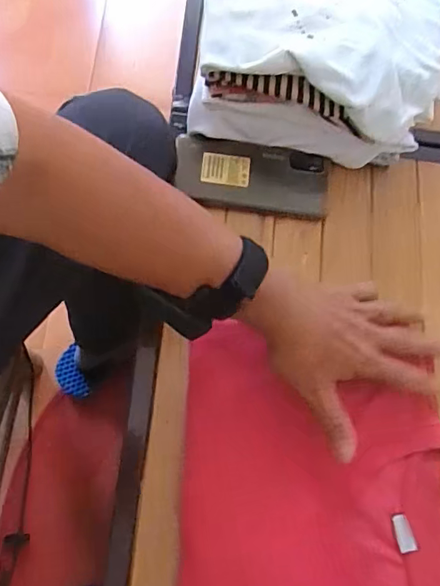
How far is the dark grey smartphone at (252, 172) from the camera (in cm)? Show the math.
Edges: (176, 168), (327, 190)
Physical span parallel to the image plane ≈ 15.8 cm
Span in the image = sqrt((327 - 176)^2 + (190 - 168)^2) = 153 px
Focal length ≈ 490 px
Distance = focal length * physical span / span in the image = 490 * 15.8 / 153 = 50.6 cm
